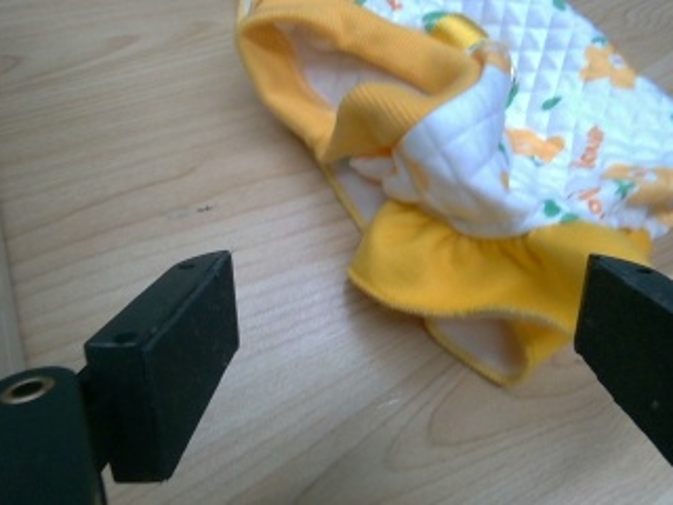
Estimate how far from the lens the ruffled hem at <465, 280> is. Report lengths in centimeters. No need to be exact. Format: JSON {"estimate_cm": 14}
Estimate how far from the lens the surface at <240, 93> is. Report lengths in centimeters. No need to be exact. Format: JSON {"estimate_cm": 21}
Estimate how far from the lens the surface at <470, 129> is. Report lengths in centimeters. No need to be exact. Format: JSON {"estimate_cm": 13}
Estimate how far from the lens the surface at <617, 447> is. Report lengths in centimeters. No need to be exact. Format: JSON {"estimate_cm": 14}
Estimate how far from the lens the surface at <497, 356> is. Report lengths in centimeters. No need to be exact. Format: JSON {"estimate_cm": 14}
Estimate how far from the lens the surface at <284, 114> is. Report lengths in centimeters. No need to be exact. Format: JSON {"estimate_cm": 18}
